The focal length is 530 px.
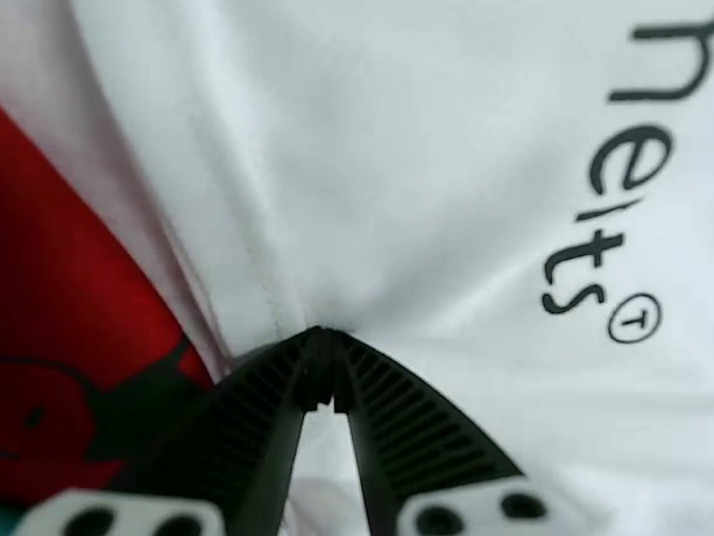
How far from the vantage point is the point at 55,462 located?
0.432ft

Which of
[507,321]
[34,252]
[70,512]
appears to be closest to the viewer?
[70,512]

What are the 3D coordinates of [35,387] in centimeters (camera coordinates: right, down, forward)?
(-7.2, 2.7, 11.9)

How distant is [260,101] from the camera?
99 mm

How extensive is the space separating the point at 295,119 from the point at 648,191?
8.6 cm

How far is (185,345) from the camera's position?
0.405 feet

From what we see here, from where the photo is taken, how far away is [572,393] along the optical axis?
0.164 metres

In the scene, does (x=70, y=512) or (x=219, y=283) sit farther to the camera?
(x=219, y=283)

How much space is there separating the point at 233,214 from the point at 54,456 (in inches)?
3.09

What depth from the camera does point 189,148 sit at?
3.93 inches

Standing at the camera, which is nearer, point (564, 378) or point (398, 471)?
point (398, 471)

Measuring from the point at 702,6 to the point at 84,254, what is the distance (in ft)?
0.432

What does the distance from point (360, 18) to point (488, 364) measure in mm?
101

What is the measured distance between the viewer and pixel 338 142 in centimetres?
10.6

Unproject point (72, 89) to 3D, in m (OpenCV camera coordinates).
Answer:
(-0.050, -0.031, 0.092)

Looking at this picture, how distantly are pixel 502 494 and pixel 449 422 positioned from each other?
0.019 metres

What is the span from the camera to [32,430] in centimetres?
12.5

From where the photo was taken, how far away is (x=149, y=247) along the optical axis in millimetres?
111

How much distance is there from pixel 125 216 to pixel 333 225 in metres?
0.043

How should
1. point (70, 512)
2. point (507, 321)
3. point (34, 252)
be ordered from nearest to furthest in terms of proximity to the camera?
point (70, 512), point (34, 252), point (507, 321)

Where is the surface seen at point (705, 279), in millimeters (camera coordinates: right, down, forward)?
(95, 3, 147)

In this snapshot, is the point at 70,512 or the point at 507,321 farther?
the point at 507,321

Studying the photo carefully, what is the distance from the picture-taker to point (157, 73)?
0.300 feet
